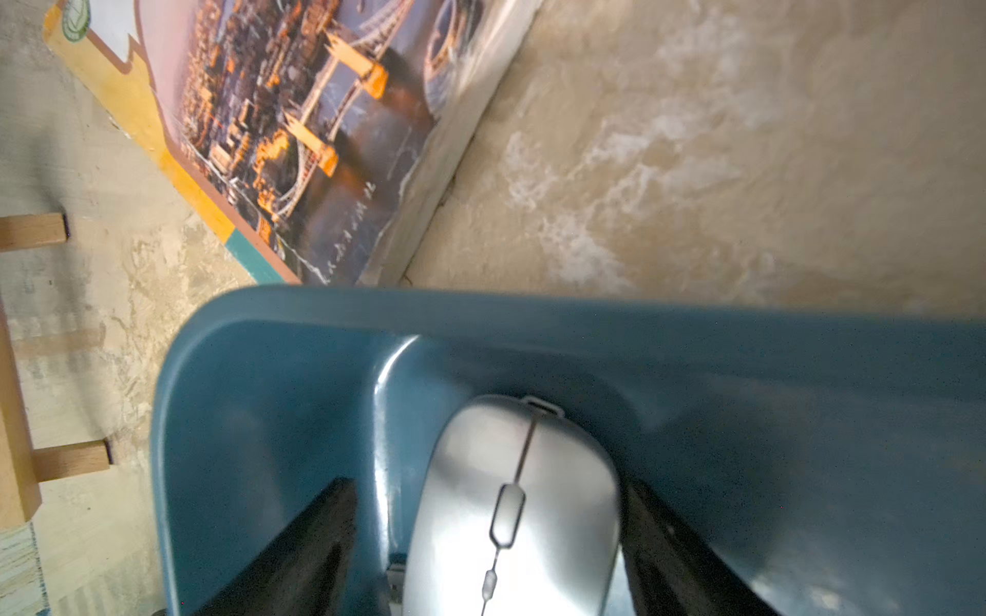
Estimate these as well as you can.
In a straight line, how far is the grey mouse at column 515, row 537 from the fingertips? 0.4 inches, roughly.
